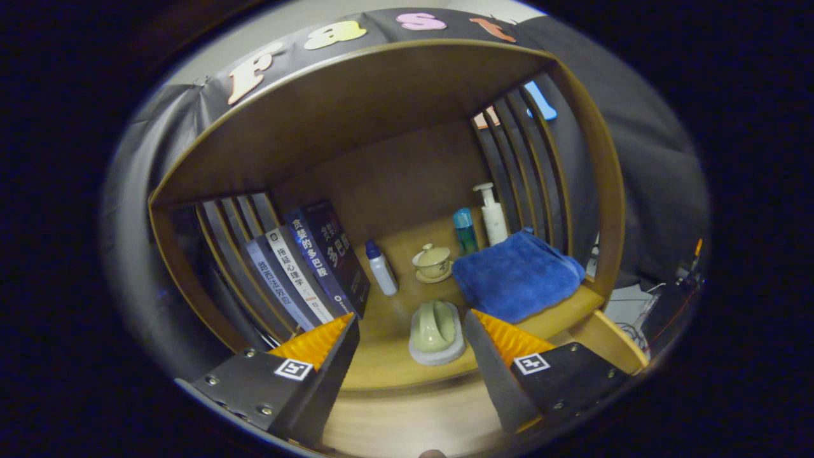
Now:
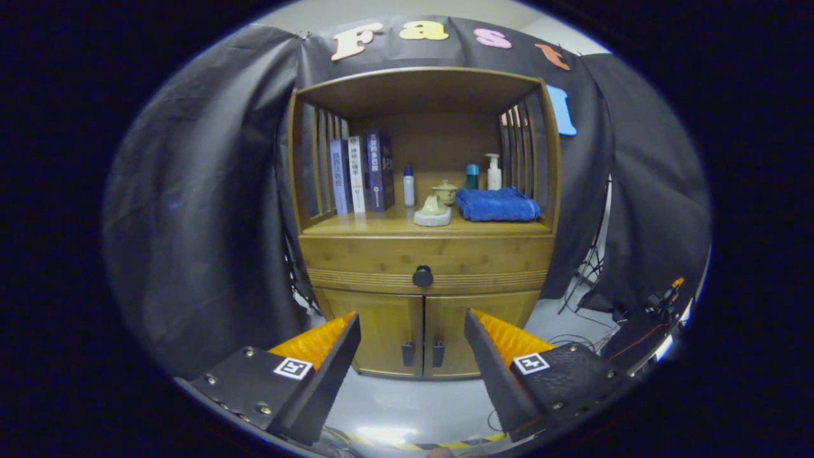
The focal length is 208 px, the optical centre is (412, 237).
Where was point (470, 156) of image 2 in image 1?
[449, 192]
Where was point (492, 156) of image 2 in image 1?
[483, 189]
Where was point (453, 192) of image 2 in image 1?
[446, 264]
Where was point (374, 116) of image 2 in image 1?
[294, 173]
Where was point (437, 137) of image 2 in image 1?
[392, 178]
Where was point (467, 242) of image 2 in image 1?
hidden
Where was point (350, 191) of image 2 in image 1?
[307, 306]
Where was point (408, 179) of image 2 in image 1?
[377, 263]
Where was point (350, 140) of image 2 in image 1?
[269, 236]
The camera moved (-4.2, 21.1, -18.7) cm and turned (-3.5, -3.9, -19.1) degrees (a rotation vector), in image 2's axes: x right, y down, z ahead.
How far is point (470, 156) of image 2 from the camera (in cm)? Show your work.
Match in image 1: (449, 192)
Lens distortion: too large to triangulate
Estimated depth ≈ 64.5 cm
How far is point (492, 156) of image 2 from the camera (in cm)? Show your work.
Match in image 1: (483, 189)
Lens distortion: too large to triangulate
Estimated depth ≈ 56.1 cm
